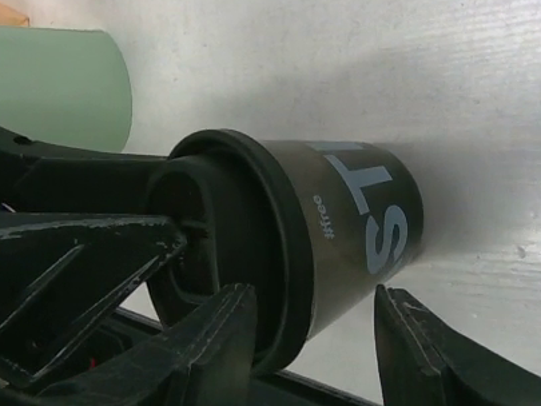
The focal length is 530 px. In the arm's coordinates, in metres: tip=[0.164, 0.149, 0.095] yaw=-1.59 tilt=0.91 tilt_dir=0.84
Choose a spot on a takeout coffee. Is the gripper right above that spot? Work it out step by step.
Takeout coffee: pixel (346, 226)
Going straight down, the gripper lands at: (476, 185)
Offset right in the image ≈ -0.012 m
Offset up in the image ≈ -0.002 m
Image right, in the arm's axes = (cos(yaw), sin(yaw)) = (cos(-1.59), sin(-1.59)) = (-0.019, -1.000)
Image up, in the arm's axes = (-sin(yaw), cos(yaw)) = (1.000, -0.019)
Move = offset right * image right + offset up * image up = -0.012 * (-0.019, -1.000) + (-0.002) * (1.000, -0.019) = (-0.002, 0.012) m
Target = tip + move = (0.164, 0.149) + (-0.002, 0.012) = (0.162, 0.161) m
Length of the move = sqrt((-0.002)^2 + 0.012^2) = 0.012 m
Lined up (within 0.02 m)? 0.012 < 0.02, so yes
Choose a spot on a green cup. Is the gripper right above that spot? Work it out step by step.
Green cup: pixel (12, 83)
Going straight down, the gripper lands at: (476, 185)
Offset right in the image ≈ -0.296 m
Offset up in the image ≈ 0.022 m
Image right, in the arm's axes = (cos(yaw), sin(yaw)) = (cos(-1.59), sin(-1.59)) = (-0.019, -1.000)
Image up, in the arm's axes = (-sin(yaw), cos(yaw)) = (1.000, -0.019)
Move = offset right * image right + offset up * image up = -0.296 * (-0.019, -1.000) + 0.022 * (1.000, -0.019) = (0.028, 0.296) m
Target = tip + move = (0.164, 0.149) + (0.028, 0.296) = (0.192, 0.445) m
Length of the move = sqrt(0.028^2 + 0.296^2) = 0.297 m
Lined up (within 0.02 m)? 0.297 >= 0.02, so no
